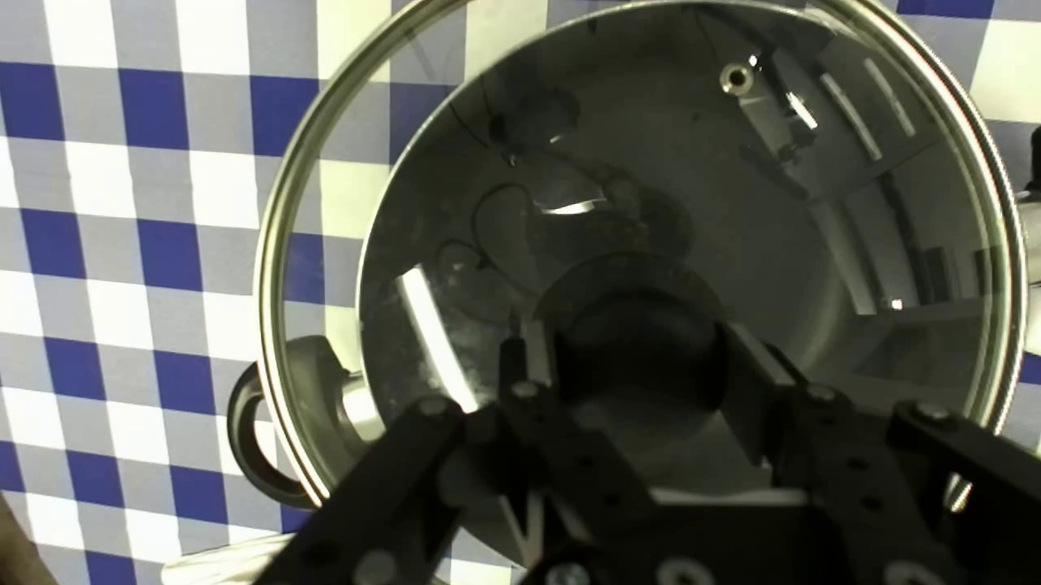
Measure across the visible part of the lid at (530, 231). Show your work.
Physical size ≈ 23.9 cm
Opposite edges: (258, 260), (1006, 183)
Size in pixels = √((1006 - 258)² + (260 - 183)²) = 752 px
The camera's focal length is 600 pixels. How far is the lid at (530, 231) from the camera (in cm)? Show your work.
Distance from the camera = focal length × physical size / size in pixels = 600 × 23.9 / 752 = 19.1 cm
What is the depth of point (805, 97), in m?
0.188
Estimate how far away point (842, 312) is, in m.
0.201
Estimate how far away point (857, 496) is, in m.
0.091
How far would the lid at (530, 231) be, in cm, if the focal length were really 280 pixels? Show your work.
Distance from the camera = focal length × physical size / size in pixels = 280 × 23.9 / 752 = 8.9 cm
